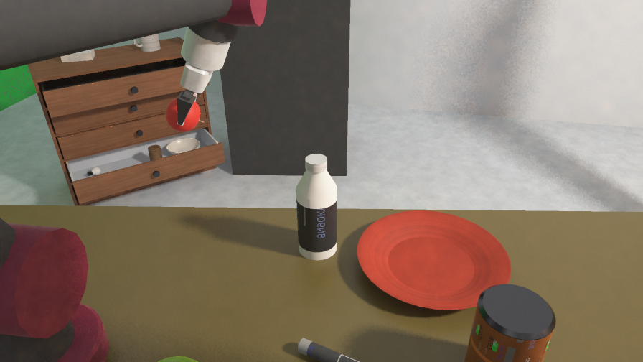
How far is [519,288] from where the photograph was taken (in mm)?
504

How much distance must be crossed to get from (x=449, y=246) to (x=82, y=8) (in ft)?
1.855

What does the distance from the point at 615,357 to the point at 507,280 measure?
0.144m

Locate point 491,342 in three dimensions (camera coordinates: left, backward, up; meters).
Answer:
(-0.168, -0.473, -0.159)

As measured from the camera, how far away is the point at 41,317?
461mm

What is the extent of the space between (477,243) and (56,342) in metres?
0.563

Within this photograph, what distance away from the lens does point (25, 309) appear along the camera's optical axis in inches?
17.30

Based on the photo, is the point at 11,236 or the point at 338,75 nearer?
the point at 11,236

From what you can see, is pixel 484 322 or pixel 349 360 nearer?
pixel 484 322

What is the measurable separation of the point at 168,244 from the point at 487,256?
480 mm

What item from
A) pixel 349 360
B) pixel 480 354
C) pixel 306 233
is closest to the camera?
pixel 480 354

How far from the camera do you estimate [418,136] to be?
265.9 cm

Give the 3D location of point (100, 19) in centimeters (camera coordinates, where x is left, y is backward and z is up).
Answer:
(21.8, -47.5, 16.0)

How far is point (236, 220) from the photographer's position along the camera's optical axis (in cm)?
79.5

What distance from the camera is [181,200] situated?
213.8cm

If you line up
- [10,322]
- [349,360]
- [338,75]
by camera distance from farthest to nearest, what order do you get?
[338,75] > [349,360] > [10,322]

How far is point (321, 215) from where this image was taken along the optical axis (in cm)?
66.8

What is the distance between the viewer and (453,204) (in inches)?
82.54

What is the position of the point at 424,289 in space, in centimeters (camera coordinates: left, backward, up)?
(-14.0, -65.2, -14.6)

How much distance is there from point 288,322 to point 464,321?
22.3 centimetres

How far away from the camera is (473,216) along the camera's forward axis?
0.800m

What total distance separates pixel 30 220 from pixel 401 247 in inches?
24.03

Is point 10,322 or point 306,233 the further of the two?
point 306,233
